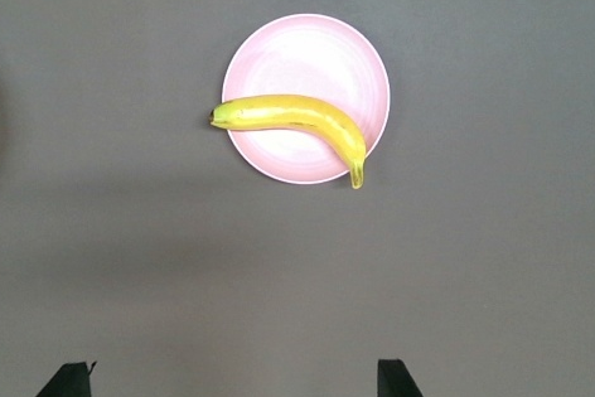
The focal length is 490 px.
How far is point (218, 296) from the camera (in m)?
0.646
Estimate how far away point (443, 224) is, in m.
0.631
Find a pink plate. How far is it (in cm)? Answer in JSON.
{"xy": [309, 54], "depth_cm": 58.1}
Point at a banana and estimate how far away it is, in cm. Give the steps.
Pixel: (276, 111)
Edges: (235, 98), (364, 156)
Size in pixels = sqrt((364 - 235)^2 + (156 - 98)^2) = 141 px
Real size: about 16.3 cm
Distance = focal length * real size / size in pixels = 490 * 16.3 / 141 = 56.6 cm
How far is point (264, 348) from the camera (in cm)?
66.1
